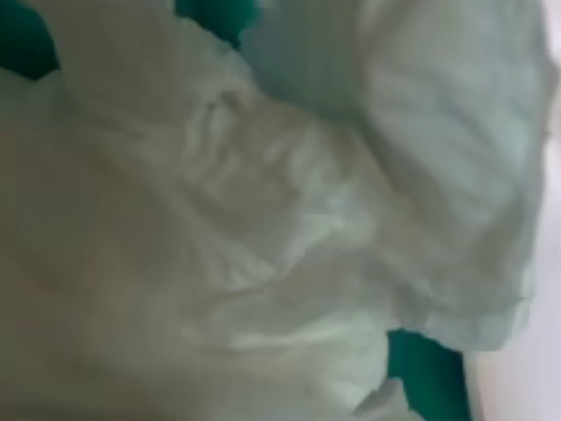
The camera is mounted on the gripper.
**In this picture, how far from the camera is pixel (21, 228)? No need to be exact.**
9 cm

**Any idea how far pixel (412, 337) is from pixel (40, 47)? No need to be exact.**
7 cm

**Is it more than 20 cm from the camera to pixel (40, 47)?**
No

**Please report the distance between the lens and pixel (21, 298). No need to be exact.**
9 cm

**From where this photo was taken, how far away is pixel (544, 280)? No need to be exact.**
13 cm

